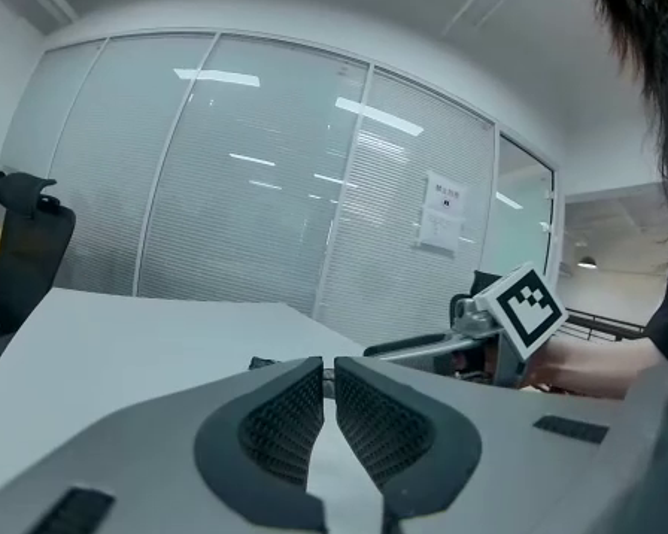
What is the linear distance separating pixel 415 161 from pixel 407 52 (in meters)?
0.909

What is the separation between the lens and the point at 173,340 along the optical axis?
497 mm

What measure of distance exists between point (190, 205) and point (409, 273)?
132.8 cm

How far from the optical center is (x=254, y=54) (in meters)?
1.014

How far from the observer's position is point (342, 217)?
1230 mm

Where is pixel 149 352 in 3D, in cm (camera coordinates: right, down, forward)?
(-41.5, 20.3, 41.2)

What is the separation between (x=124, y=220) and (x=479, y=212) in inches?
89.61

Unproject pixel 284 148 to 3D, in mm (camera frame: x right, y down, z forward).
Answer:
(-276, -656, 1128)

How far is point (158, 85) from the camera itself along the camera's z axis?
3.006ft

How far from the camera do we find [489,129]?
1.375 metres

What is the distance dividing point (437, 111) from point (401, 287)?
1238 mm

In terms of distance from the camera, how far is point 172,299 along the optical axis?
1.099m

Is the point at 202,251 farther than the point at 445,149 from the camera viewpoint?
No

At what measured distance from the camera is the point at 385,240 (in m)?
1.293

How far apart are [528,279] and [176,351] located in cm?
65.2

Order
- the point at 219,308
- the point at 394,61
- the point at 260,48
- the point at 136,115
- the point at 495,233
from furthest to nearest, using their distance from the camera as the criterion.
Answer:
1. the point at 495,233
2. the point at 394,61
3. the point at 260,48
4. the point at 136,115
5. the point at 219,308

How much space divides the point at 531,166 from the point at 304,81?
2.033 meters

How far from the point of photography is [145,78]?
2.893ft

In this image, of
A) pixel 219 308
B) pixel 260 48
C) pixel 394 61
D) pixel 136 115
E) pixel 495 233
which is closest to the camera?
pixel 219 308

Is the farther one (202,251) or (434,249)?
(434,249)

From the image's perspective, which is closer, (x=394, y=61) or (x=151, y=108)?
(x=151, y=108)

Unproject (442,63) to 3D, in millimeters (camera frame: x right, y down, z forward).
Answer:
(857, -1558, 1254)

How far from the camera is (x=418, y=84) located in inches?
48.09
